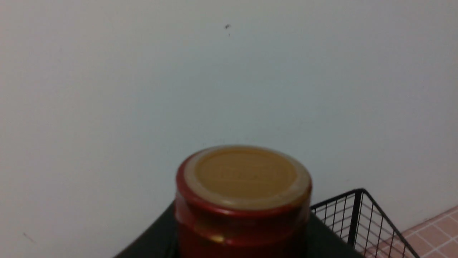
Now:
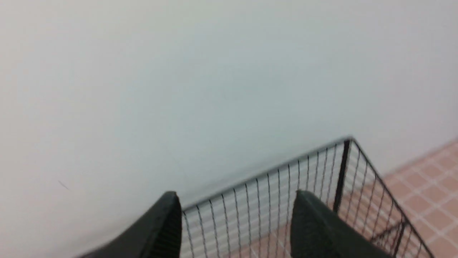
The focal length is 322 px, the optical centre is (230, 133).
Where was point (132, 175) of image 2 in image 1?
[106, 228]
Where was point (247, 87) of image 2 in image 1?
[243, 128]
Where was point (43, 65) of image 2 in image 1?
[4, 93]
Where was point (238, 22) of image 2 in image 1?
[233, 55]
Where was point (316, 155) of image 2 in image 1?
[321, 207]
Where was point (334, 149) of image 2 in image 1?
[344, 201]
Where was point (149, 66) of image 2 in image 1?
[130, 100]
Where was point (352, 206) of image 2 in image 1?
out of view
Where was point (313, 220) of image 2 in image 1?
on the gripper
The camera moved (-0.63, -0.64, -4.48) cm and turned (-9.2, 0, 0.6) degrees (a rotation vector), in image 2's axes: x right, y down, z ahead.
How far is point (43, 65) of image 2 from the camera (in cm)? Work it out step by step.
Same point in image 1: (4, 93)
Lens distortion: small
Without the rotation = (4, 93) rotated by (9.2, 0, -0.6) degrees = (-4, 41)
Shift in x = -4 − 43 = -47 px
Pixels from centre = -4 − 230 = -234 px
Depth = (focal length × move right − pixels from centre × move ahead) / shift = (322 × (-0.63) − (-234) × (-4.48)) / (-47) = (-202.86 − 1048.32) / (-47) = -1251.18 / (-47) = 26.6 cm
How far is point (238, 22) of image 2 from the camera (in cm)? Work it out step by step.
Same point in image 1: (233, 55)
Lens distortion: small
Without the rotation = (233, 55) rotated by (9.2, 0, -0.6) degrees = (232, -2)
Shift in y = -2 − 22 = -24 px
Pixels from centre = -2 − 133 = -135 px
Depth = (focal length × move down − pixels from centre × move ahead) / shift = (322 × (-0.64) − (-135) × (-4.48)) / (-24) = (-206.08 − 604.8) / (-24) = -810.88 / (-24) = 33.8 cm
